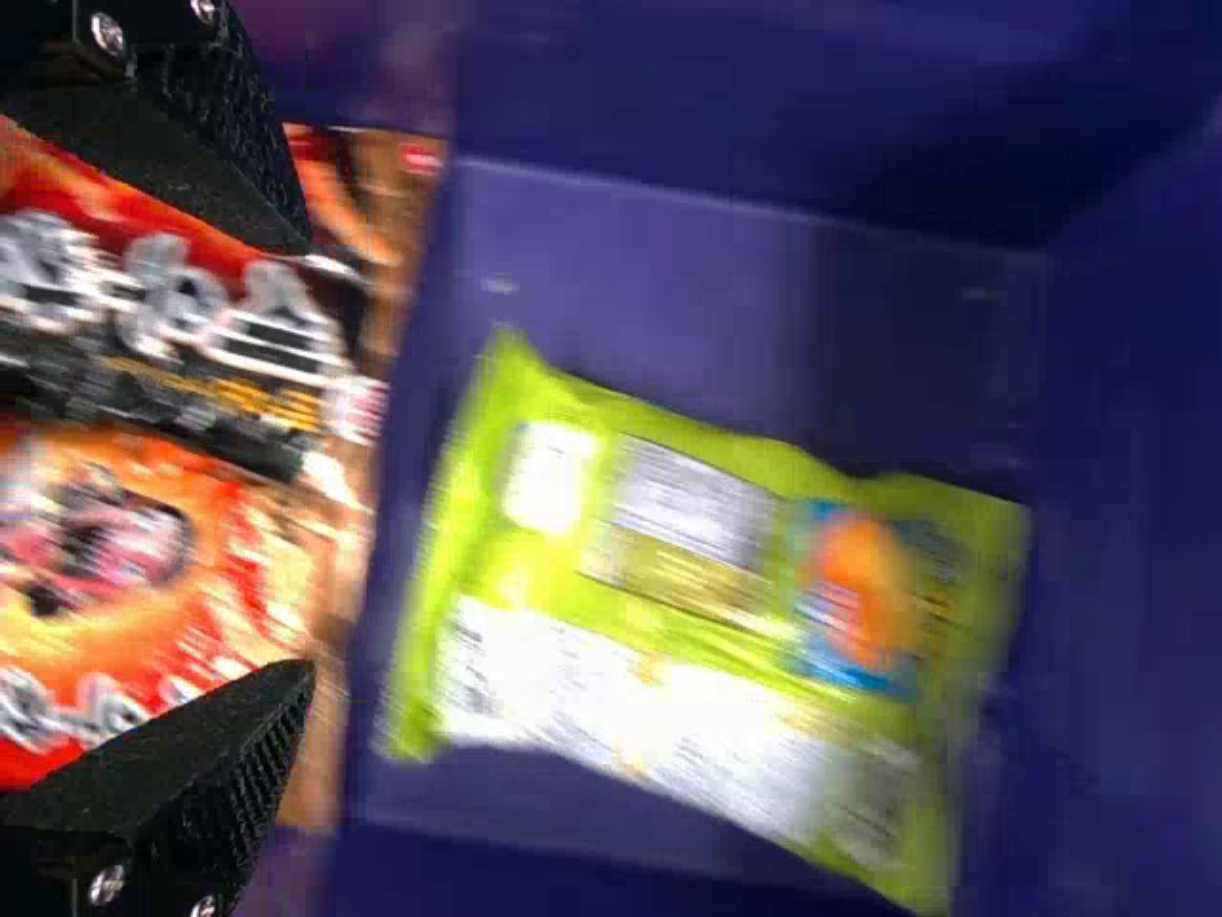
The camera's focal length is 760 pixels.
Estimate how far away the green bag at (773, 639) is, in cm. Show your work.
Real size: about 22.9 cm
Edge pixels: (426, 535), (973, 699)
Size in pixels = sqrt((973 - 426)^2 + (699 - 535)^2) = 571 px
Depth = focal length * real size / size in pixels = 760 * 22.9 / 571 = 30.5 cm
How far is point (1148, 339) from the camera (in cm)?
27.3
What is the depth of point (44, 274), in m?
0.274
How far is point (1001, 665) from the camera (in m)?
0.309
